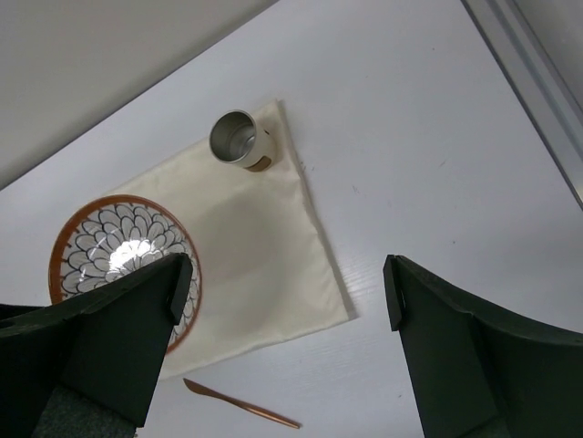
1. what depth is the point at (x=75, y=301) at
9.4 centimetres
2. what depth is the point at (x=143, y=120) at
68.9 centimetres
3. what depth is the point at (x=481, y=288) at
43.7 centimetres
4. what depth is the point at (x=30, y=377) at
6.6 centimetres
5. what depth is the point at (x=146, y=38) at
59.5 centimetres
